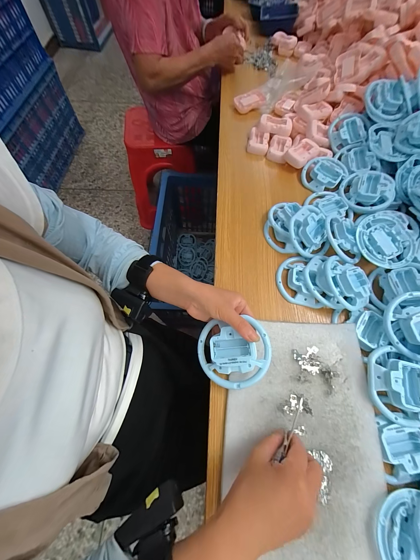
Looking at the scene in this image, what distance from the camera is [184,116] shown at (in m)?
0.771

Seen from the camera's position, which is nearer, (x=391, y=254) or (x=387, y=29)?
(x=391, y=254)

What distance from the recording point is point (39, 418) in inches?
6.41

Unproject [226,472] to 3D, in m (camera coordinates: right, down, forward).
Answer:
(0.021, 0.245, 0.261)

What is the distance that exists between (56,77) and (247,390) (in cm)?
190.1

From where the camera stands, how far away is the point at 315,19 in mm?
751

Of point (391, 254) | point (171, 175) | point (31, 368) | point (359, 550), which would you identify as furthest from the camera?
point (171, 175)

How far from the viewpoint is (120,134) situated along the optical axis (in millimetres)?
1573

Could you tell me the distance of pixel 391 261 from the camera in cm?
36.6

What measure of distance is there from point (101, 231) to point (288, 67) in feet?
2.715

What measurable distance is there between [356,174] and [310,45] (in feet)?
2.262

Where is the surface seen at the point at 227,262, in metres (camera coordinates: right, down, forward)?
(0.033, -0.033, 0.395)

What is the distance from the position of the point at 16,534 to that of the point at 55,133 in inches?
68.08

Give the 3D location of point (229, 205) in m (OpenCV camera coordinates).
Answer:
(0.043, -0.163, 0.451)

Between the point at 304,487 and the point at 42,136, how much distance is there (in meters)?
1.735

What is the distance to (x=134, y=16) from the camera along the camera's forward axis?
0.521 metres

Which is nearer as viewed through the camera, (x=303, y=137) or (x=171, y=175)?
(x=303, y=137)

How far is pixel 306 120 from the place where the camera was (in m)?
0.521

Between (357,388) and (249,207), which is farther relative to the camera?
(249,207)

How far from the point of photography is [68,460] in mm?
178

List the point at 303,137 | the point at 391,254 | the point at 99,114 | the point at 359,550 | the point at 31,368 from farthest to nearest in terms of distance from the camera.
the point at 99,114 → the point at 303,137 → the point at 391,254 → the point at 359,550 → the point at 31,368

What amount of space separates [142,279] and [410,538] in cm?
46.6

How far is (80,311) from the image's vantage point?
0.219 metres
